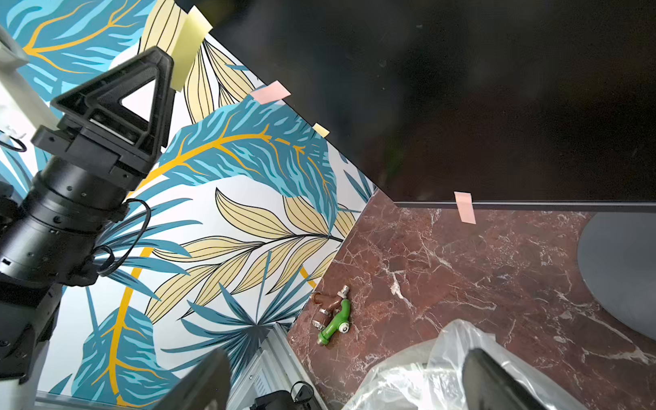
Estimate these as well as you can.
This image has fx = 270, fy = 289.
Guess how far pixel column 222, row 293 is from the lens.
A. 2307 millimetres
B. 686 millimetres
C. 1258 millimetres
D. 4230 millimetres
B.
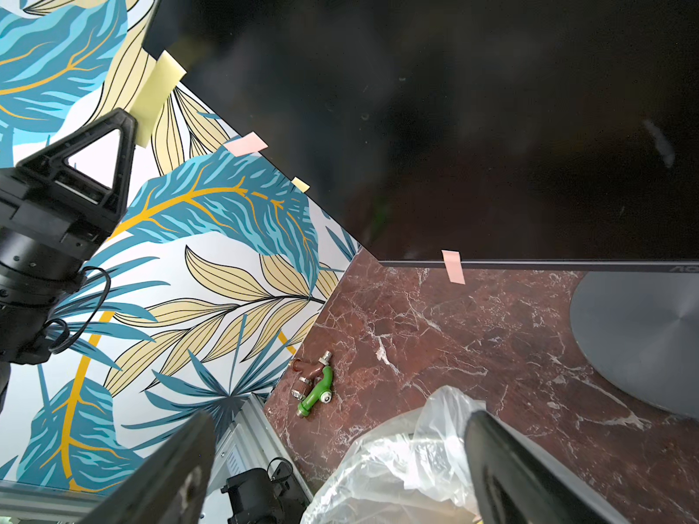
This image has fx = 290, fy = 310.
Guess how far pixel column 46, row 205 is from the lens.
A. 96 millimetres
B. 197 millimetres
B.
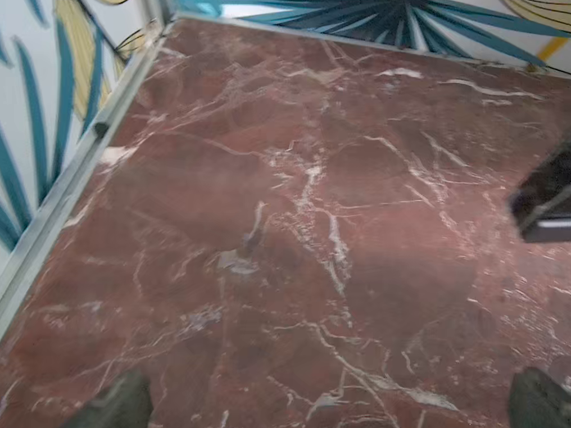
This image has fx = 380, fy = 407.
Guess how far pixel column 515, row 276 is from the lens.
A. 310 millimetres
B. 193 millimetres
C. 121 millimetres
A.
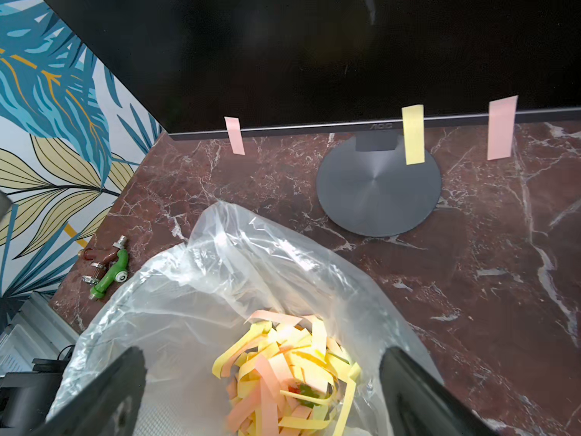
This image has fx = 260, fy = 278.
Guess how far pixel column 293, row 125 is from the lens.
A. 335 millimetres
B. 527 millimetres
A.
